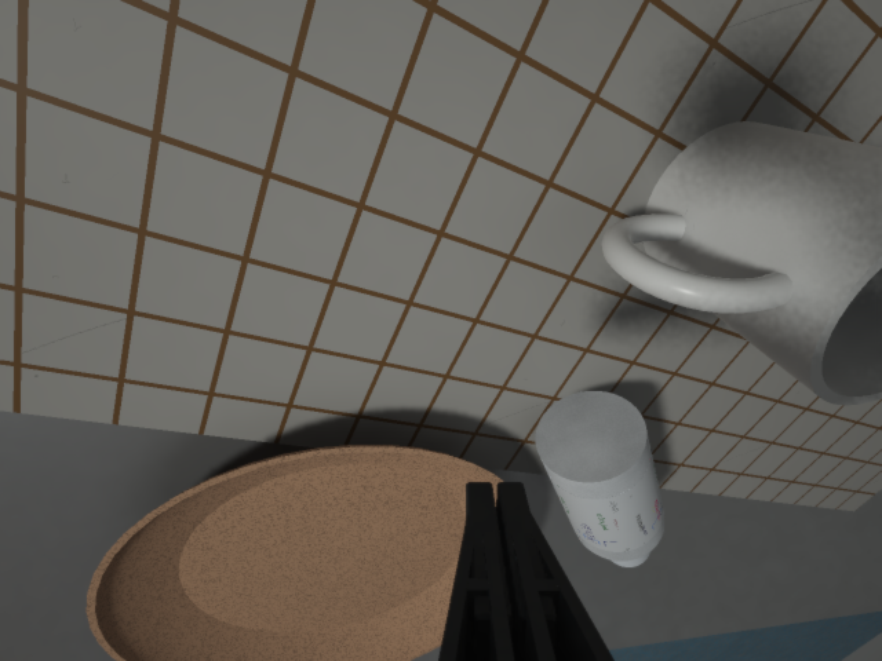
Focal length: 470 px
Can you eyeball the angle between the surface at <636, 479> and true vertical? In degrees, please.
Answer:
Around 71°
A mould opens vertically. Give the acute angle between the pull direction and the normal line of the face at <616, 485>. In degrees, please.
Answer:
Around 4°
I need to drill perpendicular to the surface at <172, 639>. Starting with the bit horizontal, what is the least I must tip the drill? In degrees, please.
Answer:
Around 59°
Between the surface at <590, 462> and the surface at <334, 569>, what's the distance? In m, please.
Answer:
Around 0.16 meters
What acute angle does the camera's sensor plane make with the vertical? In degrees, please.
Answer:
Around 53°
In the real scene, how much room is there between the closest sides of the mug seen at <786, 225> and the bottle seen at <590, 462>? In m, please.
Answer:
Around 0.06 meters
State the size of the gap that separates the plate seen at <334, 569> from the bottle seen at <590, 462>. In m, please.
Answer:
Around 0.02 meters
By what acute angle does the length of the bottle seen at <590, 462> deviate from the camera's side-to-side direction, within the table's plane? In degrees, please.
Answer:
Around 67°
